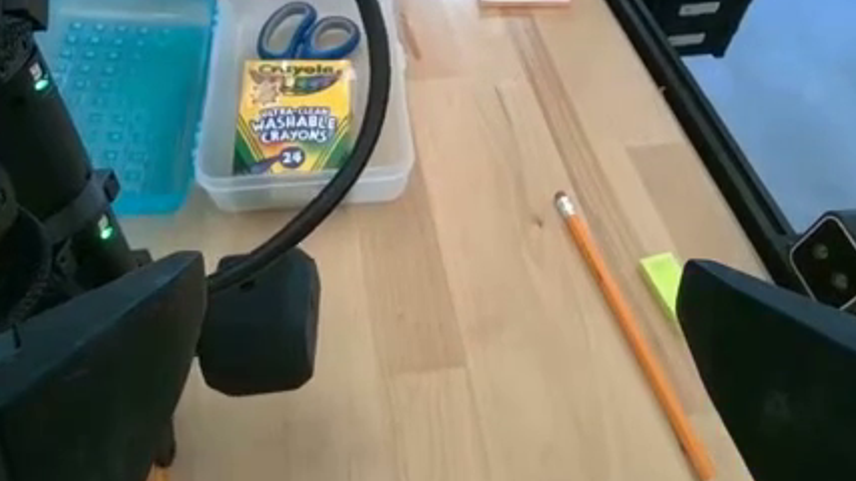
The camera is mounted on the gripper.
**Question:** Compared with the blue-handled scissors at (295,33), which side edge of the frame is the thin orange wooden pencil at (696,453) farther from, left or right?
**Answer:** Left

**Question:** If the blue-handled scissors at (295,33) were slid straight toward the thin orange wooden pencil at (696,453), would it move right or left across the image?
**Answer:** Right

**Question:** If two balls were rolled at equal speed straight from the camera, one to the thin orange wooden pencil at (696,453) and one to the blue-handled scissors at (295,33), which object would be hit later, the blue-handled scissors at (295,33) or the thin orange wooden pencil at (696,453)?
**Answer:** The blue-handled scissors

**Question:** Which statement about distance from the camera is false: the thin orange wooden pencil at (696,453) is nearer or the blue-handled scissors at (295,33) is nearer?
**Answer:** The blue-handled scissors is nearer

